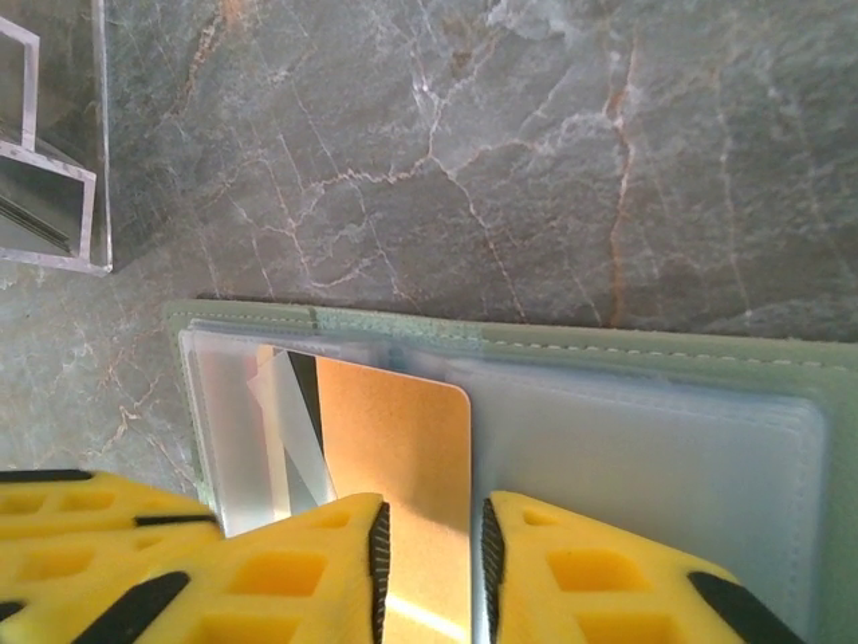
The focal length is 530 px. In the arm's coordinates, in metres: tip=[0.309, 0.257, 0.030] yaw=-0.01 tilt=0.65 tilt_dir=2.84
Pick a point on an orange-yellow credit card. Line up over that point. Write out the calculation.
Orange-yellow credit card: at (396, 430)
Spot straight below the gripper: (462, 492)
Error right in the image ≈ -0.016 m
Error up in the image ≈ 0.008 m
Image right, in the arm's axes = (cos(yaw), sin(yaw)) = (cos(-0.01), sin(-0.01)) = (1.000, -0.010)
Image up, in the arm's axes = (-sin(yaw), cos(yaw)) = (0.010, 1.000)
Move = error right · image right + error up · image up = -0.016 · (1.000, -0.010) + 0.008 · (0.010, 1.000) = (-0.016, 0.008) m
Target = tip + move = (0.309, 0.257) + (-0.016, 0.008) = (0.293, 0.265) m
Distance to move = √((-0.016)² + 0.008²) = 0.018 m
Lined up to begin with (within 0.02 m)? 0.018 < 0.02, so yes
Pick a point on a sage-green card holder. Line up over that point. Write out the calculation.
Sage-green card holder: at (644, 350)
Spot straight below the gripper: (462, 492)
Error right in the image ≈ 0.029 m
Error up in the image ≈ 0.032 m
Image right, in the arm's axes = (cos(yaw), sin(yaw)) = (cos(-0.01), sin(-0.01)) = (1.000, -0.010)
Image up, in the arm's axes = (-sin(yaw), cos(yaw)) = (0.010, 1.000)
Move = error right · image right + error up · image up = 0.029 · (1.000, -0.010) + 0.032 · (0.010, 1.000) = (0.029, 0.032) m
Target = tip + move = (0.309, 0.257) + (0.029, 0.032) = (0.338, 0.289) m
Distance to move = √(0.029² + 0.032²) = 0.043 m
Lined up to begin with (within 0.02 m)? 0.043 ≥ 0.02, so no
